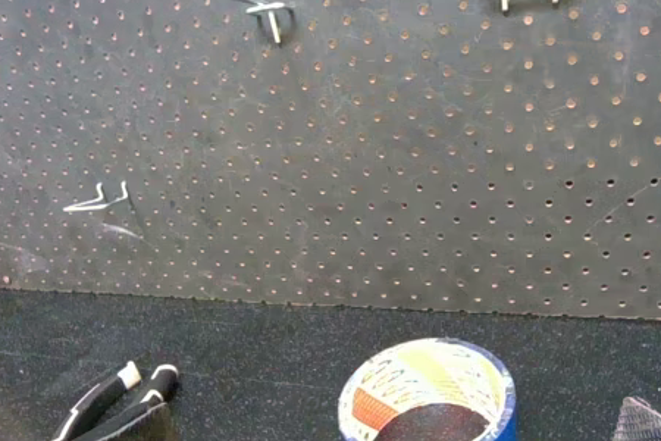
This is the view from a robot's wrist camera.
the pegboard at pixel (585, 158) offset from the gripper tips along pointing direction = 0.233 m.
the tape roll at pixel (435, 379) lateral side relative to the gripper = Right.
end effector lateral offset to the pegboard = 0.105 m to the right.
